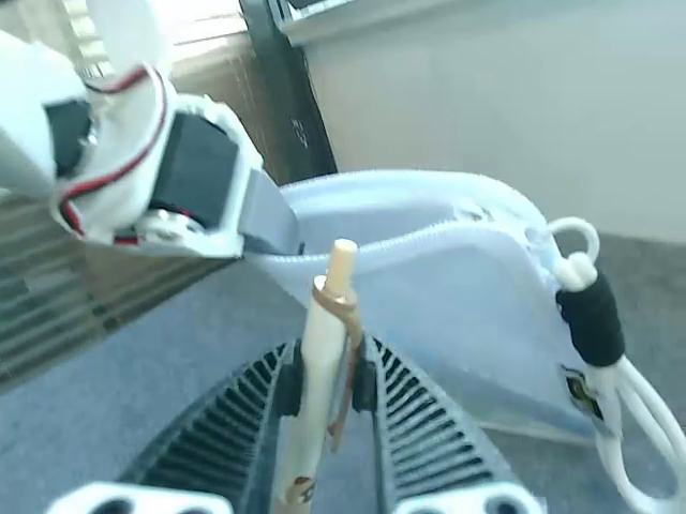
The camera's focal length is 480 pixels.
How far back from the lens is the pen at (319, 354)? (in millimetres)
117 millimetres, roughly.
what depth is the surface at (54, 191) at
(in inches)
Looks like 5.4 inches.
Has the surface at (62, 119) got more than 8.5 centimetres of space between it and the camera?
yes
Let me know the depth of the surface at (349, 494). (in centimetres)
I'd say 29.4 centimetres.
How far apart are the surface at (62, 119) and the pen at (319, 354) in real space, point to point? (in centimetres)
That's roughly 9.7 centimetres.
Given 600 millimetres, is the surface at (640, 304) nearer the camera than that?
yes
